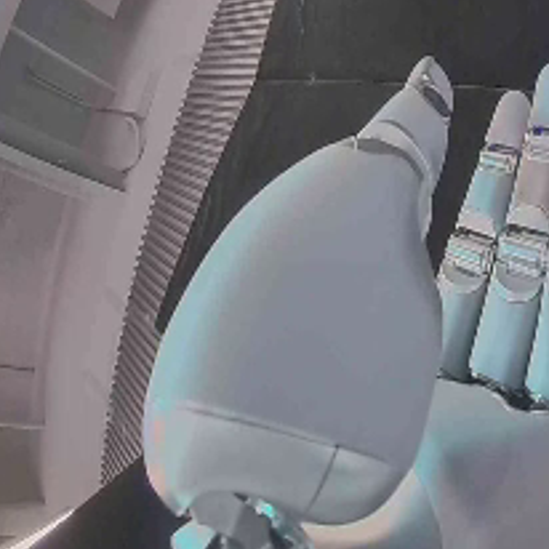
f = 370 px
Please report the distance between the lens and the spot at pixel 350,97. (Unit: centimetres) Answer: 89
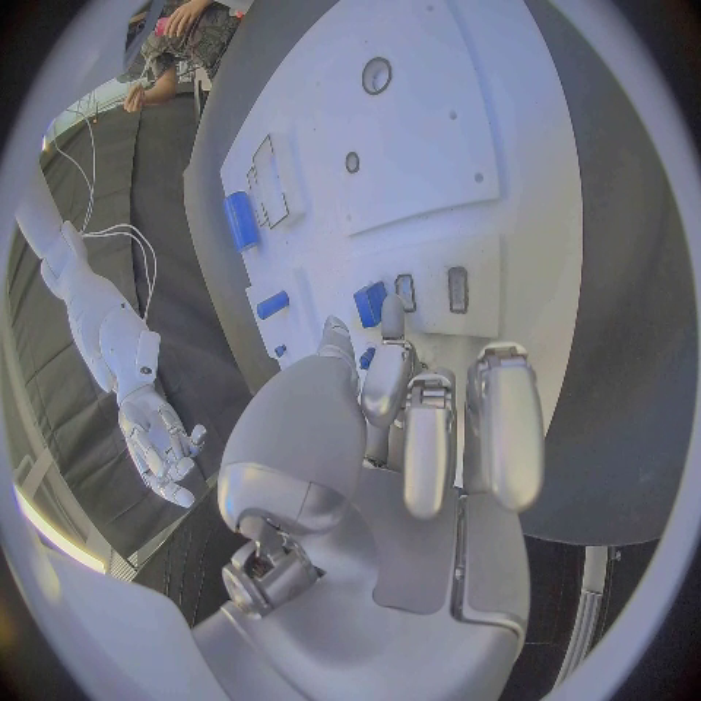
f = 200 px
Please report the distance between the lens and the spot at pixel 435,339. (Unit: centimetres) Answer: 14
